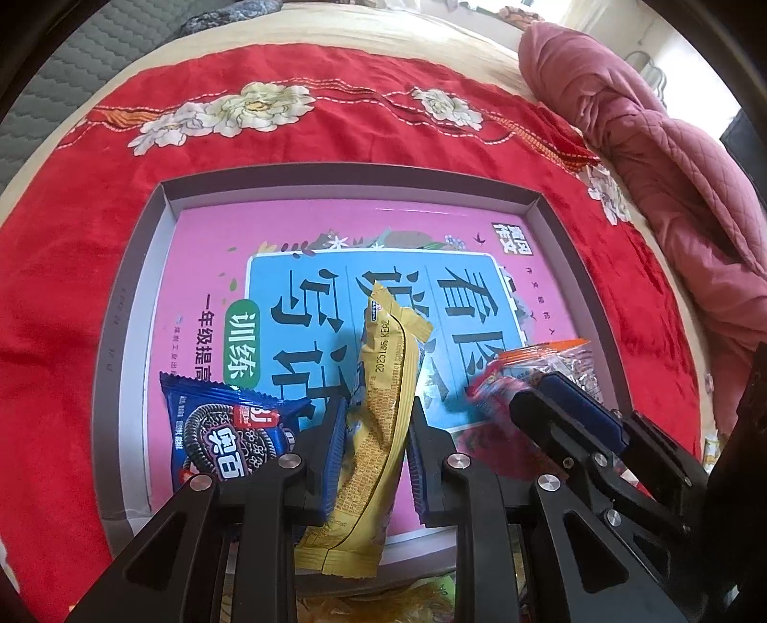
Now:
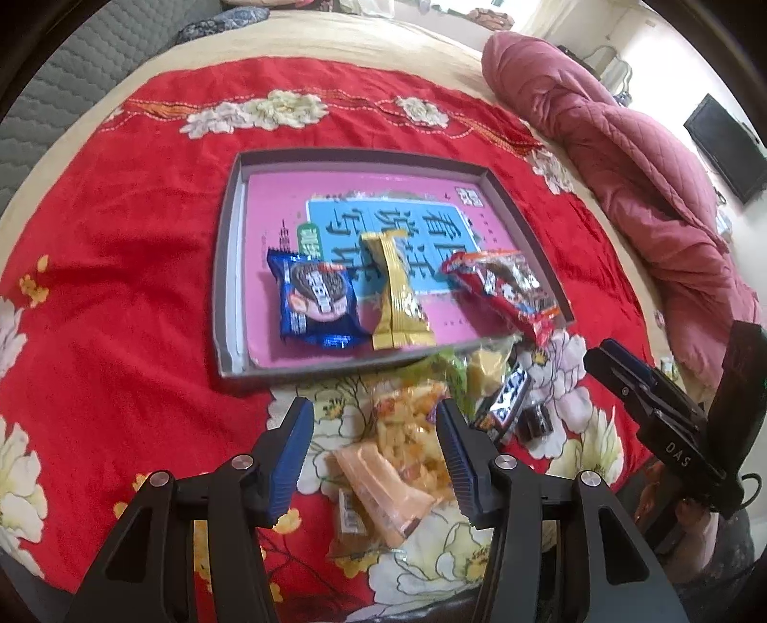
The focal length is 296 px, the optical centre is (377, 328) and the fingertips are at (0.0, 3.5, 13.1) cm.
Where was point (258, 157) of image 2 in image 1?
[195, 185]
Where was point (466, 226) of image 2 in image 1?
[506, 293]
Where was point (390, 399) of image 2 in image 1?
out of view
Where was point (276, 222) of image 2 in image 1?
[198, 298]
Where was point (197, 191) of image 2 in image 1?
[113, 243]
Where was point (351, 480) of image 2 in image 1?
out of view
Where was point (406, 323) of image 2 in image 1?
[356, 533]
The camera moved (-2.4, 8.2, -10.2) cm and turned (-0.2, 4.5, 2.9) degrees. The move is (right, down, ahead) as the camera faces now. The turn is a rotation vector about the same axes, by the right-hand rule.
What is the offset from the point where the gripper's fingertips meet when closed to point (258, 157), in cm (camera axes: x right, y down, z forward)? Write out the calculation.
In image 1: (195, 185)
Lens distortion: too large to triangulate
Depth ≈ 24.3 cm
Right of the camera ≈ -11.9 cm
Down from the camera ≈ -17.1 cm
From the fingertips = (right, down, depth) - fingertips = (-11.9, -17.1, 24.3) - (0.0, 3.5, 13.1) = (-11.9, -20.6, 11.2) cm
Is that point where the fingertips would close? no
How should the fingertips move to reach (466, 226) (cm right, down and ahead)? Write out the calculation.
In image 1: (506, 293)
Lens distortion: too large to triangulate
Depth ≈ 29.8 cm
Right of the camera ≈ 9.6 cm
Down from the camera ≈ -11.0 cm
From the fingertips = (right, down, depth) - fingertips = (9.6, -11.0, 29.8) - (0.0, 3.5, 13.1) = (9.6, -14.5, 16.7) cm
Is that point where the fingertips would close? no
